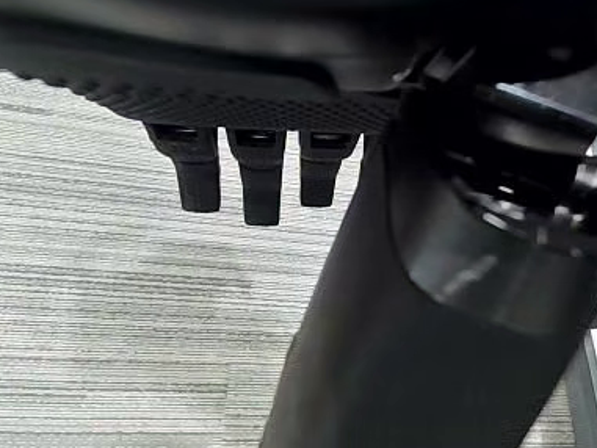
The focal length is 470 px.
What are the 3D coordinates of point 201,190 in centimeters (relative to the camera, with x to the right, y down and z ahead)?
(-3.3, -1.1, 16.2)

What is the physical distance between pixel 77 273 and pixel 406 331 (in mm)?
618

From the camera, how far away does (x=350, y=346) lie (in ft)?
0.27

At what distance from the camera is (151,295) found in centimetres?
62.3

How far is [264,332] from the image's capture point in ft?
2.09

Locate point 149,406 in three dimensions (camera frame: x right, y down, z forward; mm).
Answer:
(-176, 217, 582)

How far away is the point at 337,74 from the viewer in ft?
0.21

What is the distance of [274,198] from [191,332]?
1.628ft

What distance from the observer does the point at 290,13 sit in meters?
0.06

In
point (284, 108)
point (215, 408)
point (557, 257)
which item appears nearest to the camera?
point (557, 257)

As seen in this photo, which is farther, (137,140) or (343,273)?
(137,140)

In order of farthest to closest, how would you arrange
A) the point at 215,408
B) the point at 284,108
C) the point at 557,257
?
1. the point at 215,408
2. the point at 284,108
3. the point at 557,257

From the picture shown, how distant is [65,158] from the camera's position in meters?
0.66

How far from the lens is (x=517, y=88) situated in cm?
6.6

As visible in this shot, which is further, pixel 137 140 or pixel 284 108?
pixel 137 140

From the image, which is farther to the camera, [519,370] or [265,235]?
[265,235]

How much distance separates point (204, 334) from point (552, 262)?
1.959ft

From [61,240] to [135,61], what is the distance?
0.63 meters

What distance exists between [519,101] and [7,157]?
713mm

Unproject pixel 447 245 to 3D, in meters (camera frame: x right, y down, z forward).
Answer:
(0.021, 0.003, 0.065)

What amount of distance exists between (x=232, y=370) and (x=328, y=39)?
59.8 cm

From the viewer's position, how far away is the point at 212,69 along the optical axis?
0.07 metres

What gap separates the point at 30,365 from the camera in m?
0.57
